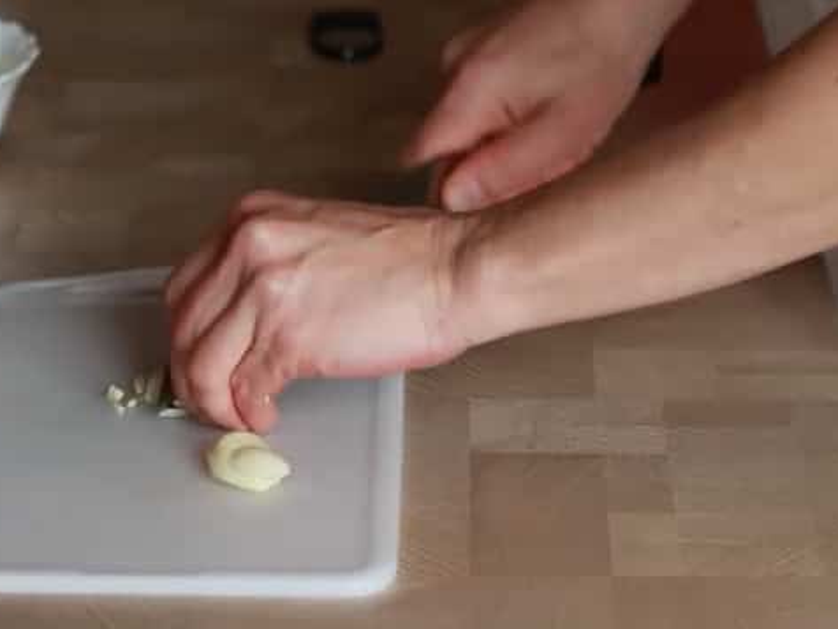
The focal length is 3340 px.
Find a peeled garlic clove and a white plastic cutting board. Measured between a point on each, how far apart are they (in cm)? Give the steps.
Peeled garlic clove: pixel (245, 462), depth ~ 125.6 cm
White plastic cutting board: pixel (136, 467), depth ~ 127.6 cm
Difference in the image plane ~ 4.1 cm
Depth difference = 127.6 - 125.6 = 2.0 cm
Distance = sqrt(difference in the image plane**2 + depth difference**2) = sqrt(4.1**2 + 2.0**2) = 4.6 cm
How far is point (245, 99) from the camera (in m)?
1.580
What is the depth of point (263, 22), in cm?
167.3
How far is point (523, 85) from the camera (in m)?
1.419
